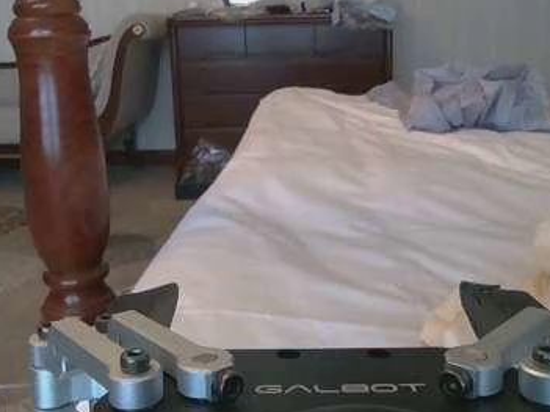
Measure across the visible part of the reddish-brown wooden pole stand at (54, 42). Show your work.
True span ≈ 7.9 cm
Endpoints: (15, 47), (88, 39)
Span in pixels = √((88 - 15)² + (47 - 39)²) = 73 px
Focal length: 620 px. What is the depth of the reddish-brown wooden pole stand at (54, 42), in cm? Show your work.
Depth = focal length · true span / span in pixels = 620 · 7.9 / 73 = 67.1 cm
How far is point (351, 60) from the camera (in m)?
3.22
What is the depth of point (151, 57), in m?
3.39
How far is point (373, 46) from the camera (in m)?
3.20
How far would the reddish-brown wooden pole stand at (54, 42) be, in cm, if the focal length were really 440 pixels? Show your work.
Depth = focal length · true span / span in pixels = 440 · 7.9 / 73 = 47.6 cm
